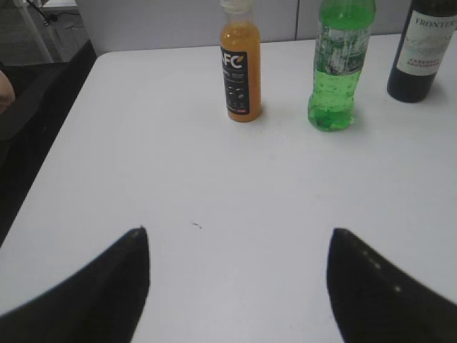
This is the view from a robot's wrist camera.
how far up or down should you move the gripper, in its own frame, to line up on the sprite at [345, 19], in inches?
3.2 inches up.
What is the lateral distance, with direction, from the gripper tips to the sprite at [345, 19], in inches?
4.6 inches right.
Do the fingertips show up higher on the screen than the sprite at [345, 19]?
No.
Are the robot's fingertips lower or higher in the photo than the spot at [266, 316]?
Higher.
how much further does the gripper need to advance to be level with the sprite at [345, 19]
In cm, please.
30.2 centimetres.
